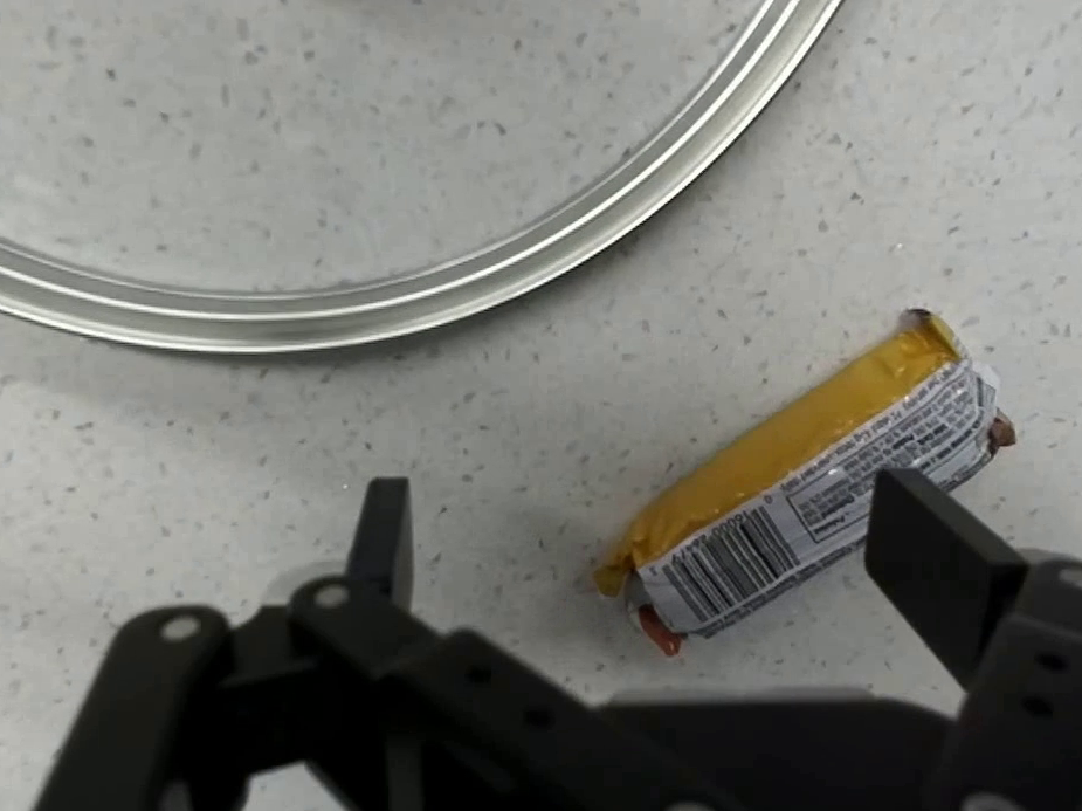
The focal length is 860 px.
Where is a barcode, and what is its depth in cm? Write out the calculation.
Pixel: (735, 559)
Edges: (681, 596), (778, 530)
Size in the image = sqrt((778 - 681)^2 + (596 - 530)^2) = 117 px
Actual size: about 3.2 cm
Depth = focal length * actual size / size in the image = 860 * 3.2 / 117 = 23.5 cm
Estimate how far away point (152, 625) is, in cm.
10.8
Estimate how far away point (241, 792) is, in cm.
11.6
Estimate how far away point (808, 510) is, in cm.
23.2
